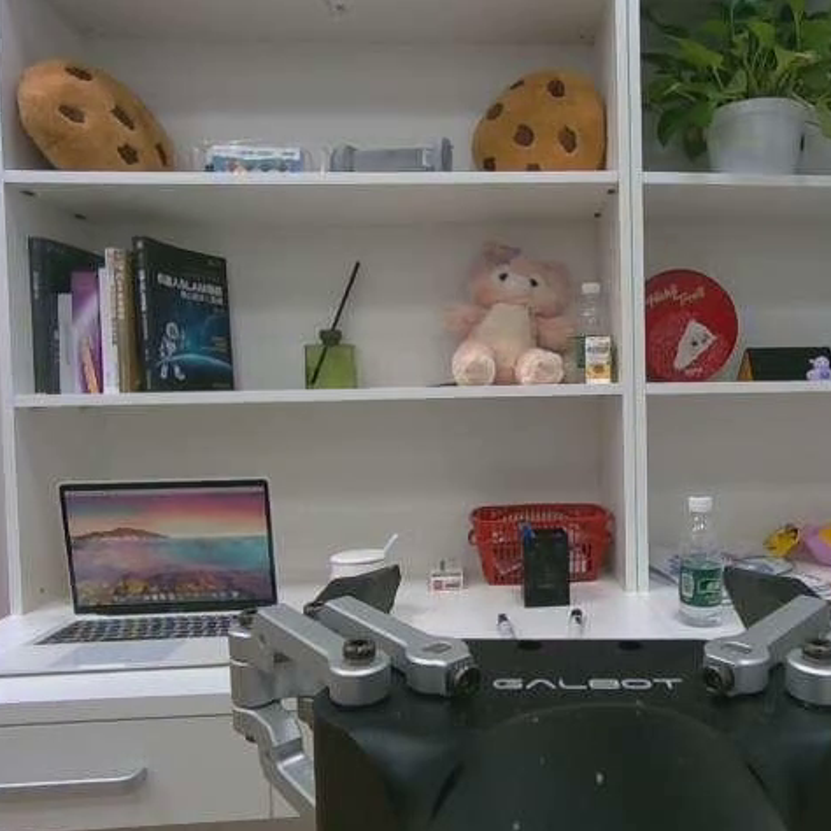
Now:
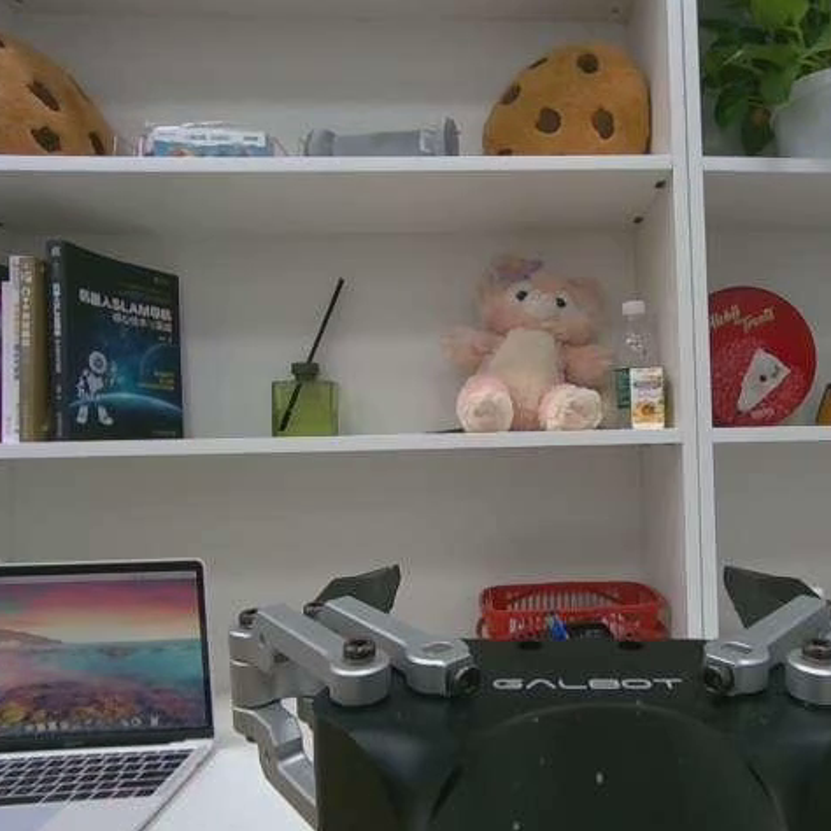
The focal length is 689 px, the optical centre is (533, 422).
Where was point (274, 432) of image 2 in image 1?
[306, 385]
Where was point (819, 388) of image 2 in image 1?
[740, 351]
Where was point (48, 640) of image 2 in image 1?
[158, 536]
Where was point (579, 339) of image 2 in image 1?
[548, 312]
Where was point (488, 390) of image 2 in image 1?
[476, 353]
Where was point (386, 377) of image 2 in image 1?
[395, 341]
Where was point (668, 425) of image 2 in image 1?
[614, 380]
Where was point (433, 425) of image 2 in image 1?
[433, 379]
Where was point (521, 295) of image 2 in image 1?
[503, 276]
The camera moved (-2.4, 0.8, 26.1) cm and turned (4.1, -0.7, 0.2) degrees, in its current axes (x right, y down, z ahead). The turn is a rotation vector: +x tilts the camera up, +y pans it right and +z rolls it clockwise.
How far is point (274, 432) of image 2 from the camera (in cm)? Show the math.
In image 1: (306, 385)
Lens distortion: small
Corrected for the turn = (306, 385) rotated by (-4.1, 0.7, -0.2) degrees = (316, 435)
Disparity in x = 316 - 274 = 42 px
Pixels from centre = 316 - 533 = -217 px
Depth = (focal length * move right - pixels from centre * move ahead) / disparity = (689 * (-2.4) - (-217) * 26.1) / 42 = (-1653.6 - (-5663.7)) / 42 = 4010.1 / 42 = 95.5 cm
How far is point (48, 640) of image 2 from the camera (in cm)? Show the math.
In image 1: (158, 536)
Lens distortion: too large to triangulate
Estimated depth ~ 68.8 cm
